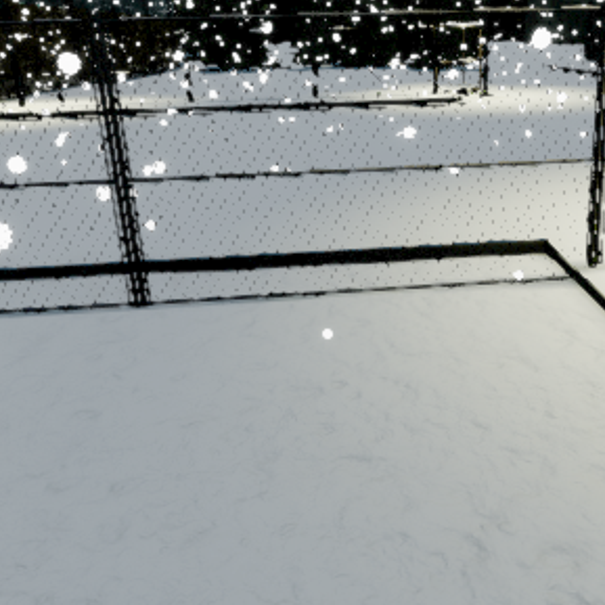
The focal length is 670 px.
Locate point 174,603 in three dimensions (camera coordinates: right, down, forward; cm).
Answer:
(-63, 156, 378)

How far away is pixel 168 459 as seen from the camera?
5.00m

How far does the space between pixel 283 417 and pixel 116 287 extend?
3221 mm

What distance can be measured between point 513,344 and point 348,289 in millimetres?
2175

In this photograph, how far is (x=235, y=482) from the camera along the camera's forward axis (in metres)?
4.67

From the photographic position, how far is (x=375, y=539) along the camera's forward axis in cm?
401

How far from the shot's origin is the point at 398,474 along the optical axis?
14.9 ft

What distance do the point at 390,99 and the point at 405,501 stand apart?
84.4 feet

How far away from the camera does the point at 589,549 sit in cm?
369

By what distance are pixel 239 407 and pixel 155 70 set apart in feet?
224

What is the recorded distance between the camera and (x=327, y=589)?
146 inches

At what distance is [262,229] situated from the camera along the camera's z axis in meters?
9.99

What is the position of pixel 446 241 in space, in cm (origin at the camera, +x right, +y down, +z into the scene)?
(198, -83, 877)

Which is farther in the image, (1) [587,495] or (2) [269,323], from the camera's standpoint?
(2) [269,323]

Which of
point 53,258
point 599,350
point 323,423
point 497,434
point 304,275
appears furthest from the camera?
point 53,258

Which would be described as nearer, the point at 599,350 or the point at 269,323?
the point at 599,350

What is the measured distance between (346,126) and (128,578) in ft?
65.7

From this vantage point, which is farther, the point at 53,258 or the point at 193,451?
the point at 53,258

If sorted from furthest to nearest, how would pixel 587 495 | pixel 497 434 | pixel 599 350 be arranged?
pixel 599 350 → pixel 497 434 → pixel 587 495

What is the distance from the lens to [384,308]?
284 inches

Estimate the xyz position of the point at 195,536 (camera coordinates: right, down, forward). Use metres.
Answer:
(-0.59, 1.37, 4.22)

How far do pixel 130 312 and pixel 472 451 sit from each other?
4395 mm

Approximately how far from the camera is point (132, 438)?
17.5ft
